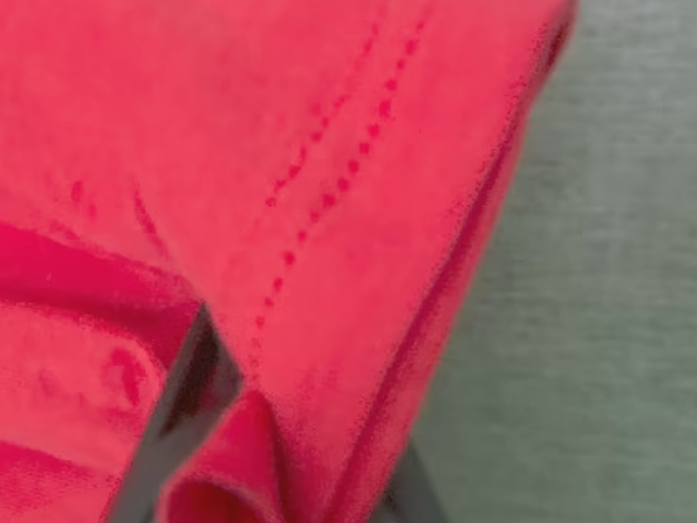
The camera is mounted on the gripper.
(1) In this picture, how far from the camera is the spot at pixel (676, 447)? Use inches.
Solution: 4.7 in
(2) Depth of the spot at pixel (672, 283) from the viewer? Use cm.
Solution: 12.0 cm
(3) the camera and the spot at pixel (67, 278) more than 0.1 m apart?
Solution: Yes
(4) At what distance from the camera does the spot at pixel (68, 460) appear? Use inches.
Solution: 5.1 in
